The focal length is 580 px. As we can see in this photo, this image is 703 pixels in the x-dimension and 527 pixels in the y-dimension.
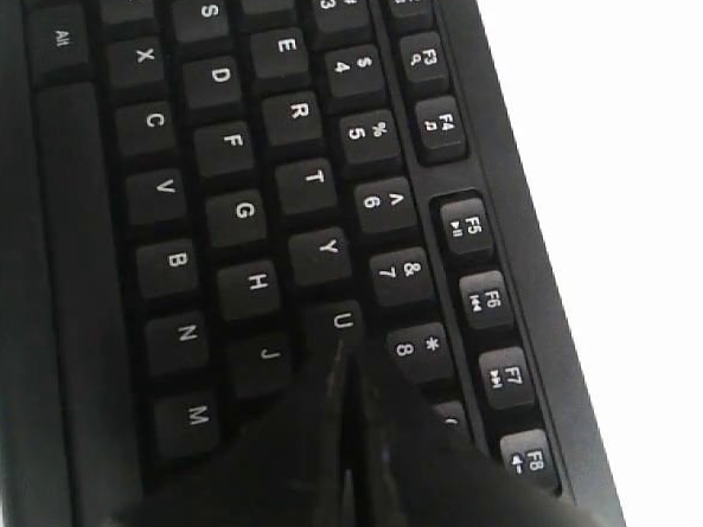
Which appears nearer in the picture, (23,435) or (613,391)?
(23,435)

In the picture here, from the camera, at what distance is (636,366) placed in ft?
0.554

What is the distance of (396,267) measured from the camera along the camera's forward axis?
146mm

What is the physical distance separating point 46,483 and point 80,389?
0.074 feet

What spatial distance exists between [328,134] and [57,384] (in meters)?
0.092

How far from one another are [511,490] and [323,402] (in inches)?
1.28

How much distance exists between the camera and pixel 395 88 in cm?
15.9

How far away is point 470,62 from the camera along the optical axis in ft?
0.526

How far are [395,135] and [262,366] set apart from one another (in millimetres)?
68

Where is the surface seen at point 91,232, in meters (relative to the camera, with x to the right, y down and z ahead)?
(-0.066, -0.008, 0.147)

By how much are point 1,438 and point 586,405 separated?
0.467ft

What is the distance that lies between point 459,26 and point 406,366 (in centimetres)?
9.4

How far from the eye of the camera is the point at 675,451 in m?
0.166

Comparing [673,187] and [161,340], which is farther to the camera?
[673,187]

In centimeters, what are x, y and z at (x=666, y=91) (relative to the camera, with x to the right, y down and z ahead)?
(9.7, -5.3, 18.1)

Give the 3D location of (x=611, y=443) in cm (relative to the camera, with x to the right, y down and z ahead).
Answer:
(7.1, 5.0, 16.5)

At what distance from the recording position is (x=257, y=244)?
0.484ft

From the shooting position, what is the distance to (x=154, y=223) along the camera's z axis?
0.148 m

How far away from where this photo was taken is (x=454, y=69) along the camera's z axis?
15.9cm

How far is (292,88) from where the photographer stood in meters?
0.158

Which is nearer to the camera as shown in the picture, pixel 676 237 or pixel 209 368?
pixel 209 368
